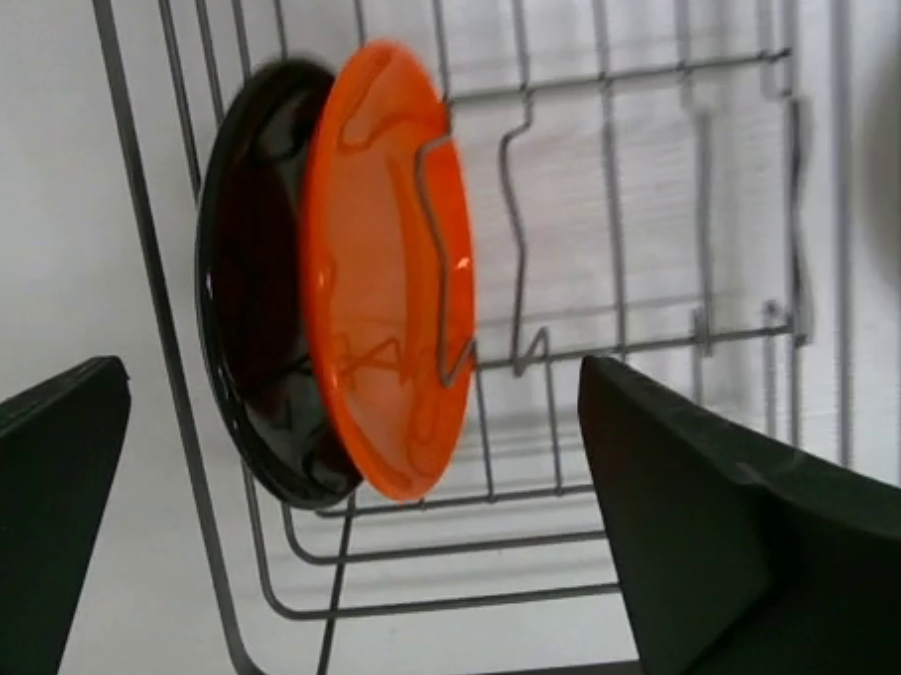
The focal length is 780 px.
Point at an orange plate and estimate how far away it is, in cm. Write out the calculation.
Pixel: (374, 269)
Edge pixels: (387, 42), (387, 495)
Size in pixels = 495 − 42 = 453 px
True size ≈ 13.7 cm
Distance from the camera = focal length × true size / size in pixels = 780 × 13.7 / 453 = 23.6 cm
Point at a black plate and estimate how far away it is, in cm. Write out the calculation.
Pixel: (255, 338)
Edge pixels: (256, 70), (286, 502)
Size in pixels = √((286 − 256)² + (502 − 70)²) = 433 px
True size ≈ 12.6 cm
Distance from the camera = focal length × true size / size in pixels = 780 × 12.6 / 433 = 22.7 cm
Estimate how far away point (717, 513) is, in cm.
9.3
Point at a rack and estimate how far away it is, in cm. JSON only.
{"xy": [681, 74], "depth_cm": 31.6}
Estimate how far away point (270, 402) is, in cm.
21.8
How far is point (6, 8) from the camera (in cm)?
32.2
